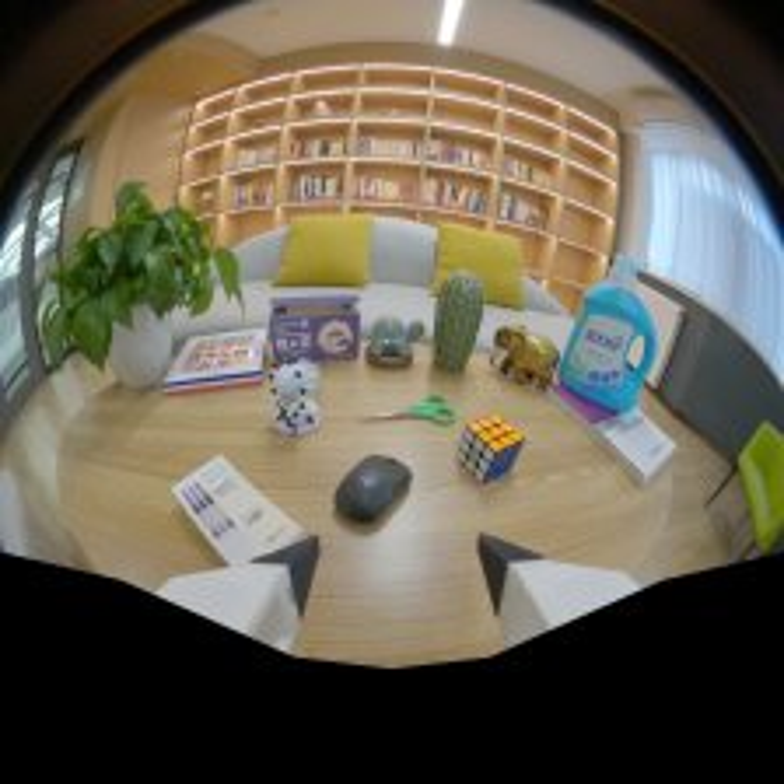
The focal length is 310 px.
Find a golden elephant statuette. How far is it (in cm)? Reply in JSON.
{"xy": [523, 355], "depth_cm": 51.3}
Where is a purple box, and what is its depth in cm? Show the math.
Position in the image: (316, 327)
Edge pixels: (270, 332), (358, 328)
Size in the image = √((358 − 270)² + (332 − 328)²) = 88 px
Real size ≈ 15.5 cm
Depth = focal length × real size / size in the image = 310 × 15.5 / 88 = 54.6 cm
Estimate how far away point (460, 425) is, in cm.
42.9
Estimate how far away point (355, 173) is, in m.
1.984
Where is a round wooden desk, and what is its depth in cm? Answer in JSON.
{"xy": [411, 603], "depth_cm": 21.6}
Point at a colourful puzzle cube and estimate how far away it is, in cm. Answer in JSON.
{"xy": [491, 449], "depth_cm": 31.5}
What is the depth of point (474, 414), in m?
0.452
